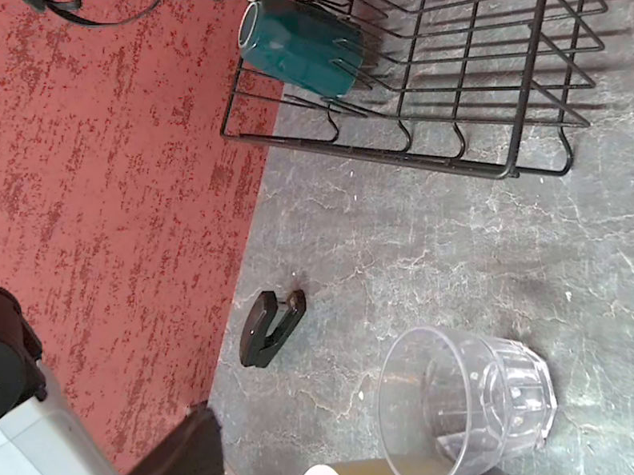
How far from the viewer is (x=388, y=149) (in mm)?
516

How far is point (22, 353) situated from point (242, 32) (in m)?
0.32

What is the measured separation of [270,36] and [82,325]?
0.47 metres

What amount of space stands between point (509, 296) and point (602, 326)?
79 mm

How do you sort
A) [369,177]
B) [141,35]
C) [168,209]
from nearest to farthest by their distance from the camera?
[369,177], [141,35], [168,209]

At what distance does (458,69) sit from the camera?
18.36 inches

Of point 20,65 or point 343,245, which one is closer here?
point 343,245

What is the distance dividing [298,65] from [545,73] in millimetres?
261

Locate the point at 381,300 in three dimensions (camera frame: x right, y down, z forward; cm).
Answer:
(6.5, 5.4, 53.0)

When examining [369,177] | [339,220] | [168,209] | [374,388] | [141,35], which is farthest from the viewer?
[168,209]

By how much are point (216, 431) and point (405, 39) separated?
50.2 centimetres

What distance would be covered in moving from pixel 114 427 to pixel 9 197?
1.038 feet

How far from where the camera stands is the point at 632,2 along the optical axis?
0.32 m

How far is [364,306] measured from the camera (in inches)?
21.72

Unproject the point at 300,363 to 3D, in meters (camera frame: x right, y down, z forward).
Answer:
(-0.010, 0.124, 0.642)

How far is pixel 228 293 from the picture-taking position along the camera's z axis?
901 mm

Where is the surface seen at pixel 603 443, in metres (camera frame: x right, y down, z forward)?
(0.173, 0.116, 0.318)

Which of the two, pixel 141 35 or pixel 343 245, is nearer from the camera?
pixel 343 245

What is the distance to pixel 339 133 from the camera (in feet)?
2.10

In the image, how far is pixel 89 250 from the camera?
2.624 feet

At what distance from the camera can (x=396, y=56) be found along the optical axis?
55.7 centimetres

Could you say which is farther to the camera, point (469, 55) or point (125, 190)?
point (125, 190)

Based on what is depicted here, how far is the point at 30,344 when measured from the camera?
450 mm
